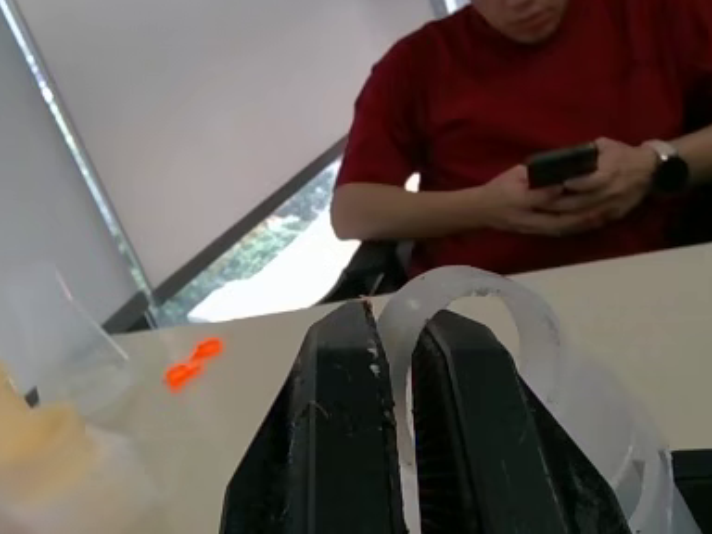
What's the z-distance of the point at [180, 266] from the camera? No need to be exact.
Looks like 1112 mm.
What distance separates the point at [507, 47] from the camera? No need to be exact.
Estimated at 1027 mm.
Give the depth of the point at [501, 230] relative to the camera. No need to be exact.
950 mm.
Looking at this photo, is the point at [355, 494] farther from the camera than the point at [675, 195]?
No
Is the point at [694, 453] farther from the camera than the point at [121, 219]?
No
what is distance between the point at [121, 219] and the point at [507, 47]
No need to be exact.
Around 592 mm.
How distant is the point at [180, 266] from the point at [501, 230]? No need to be exact.
Estimated: 486 mm.
From the point at [355, 494], how far is the point at [694, 453]? No need to be exact.
Around 102 mm.
